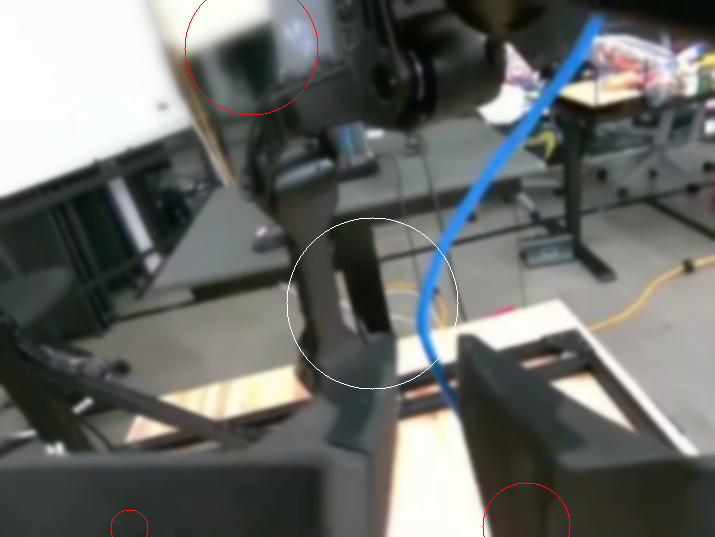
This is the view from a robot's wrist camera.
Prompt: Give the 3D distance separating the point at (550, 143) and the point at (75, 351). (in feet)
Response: 9.3 ft.

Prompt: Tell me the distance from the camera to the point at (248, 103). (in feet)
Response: 10.8 ft.

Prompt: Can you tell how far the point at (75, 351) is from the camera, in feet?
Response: 8.0 ft.

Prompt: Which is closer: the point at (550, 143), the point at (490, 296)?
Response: The point at (490, 296).

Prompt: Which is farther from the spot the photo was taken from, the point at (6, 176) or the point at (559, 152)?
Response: The point at (559, 152).

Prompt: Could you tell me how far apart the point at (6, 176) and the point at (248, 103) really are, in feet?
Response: 4.9 ft.

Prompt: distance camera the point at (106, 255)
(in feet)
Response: 9.2 ft.

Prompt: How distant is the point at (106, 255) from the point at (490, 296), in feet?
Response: 7.0 ft.

